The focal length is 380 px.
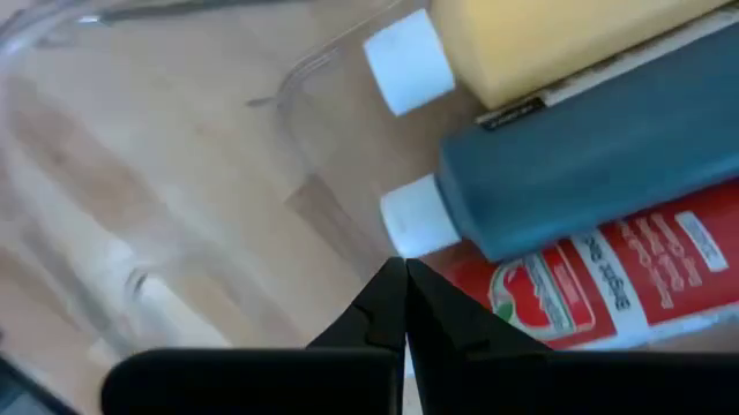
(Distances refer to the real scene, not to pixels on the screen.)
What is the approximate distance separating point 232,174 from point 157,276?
8.1 cm

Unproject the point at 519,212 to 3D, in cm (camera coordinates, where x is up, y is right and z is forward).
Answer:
(-0.1, 4.5, 11.3)

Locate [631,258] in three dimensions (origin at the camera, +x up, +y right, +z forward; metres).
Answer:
(-0.015, 0.081, 0.115)

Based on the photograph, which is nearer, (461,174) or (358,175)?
(461,174)

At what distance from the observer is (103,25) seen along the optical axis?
161mm

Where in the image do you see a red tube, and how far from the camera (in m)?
(601, 287), 0.117 m

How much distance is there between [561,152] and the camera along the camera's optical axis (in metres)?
0.109

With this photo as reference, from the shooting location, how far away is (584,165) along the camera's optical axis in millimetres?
108

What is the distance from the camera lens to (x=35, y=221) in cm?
20.5

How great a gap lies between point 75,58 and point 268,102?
0.091 m

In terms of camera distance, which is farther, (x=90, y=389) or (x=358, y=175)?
(x=90, y=389)

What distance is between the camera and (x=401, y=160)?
0.164m

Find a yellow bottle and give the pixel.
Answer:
(554,42)

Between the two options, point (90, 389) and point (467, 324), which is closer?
point (467, 324)

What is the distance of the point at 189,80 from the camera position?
0.539 feet

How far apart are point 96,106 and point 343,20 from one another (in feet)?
0.408

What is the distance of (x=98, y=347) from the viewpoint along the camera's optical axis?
0.235m

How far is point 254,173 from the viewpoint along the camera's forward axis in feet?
0.579

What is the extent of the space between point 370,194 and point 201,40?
0.319 ft

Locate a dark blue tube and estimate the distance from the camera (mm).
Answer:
(589, 173), 108 mm
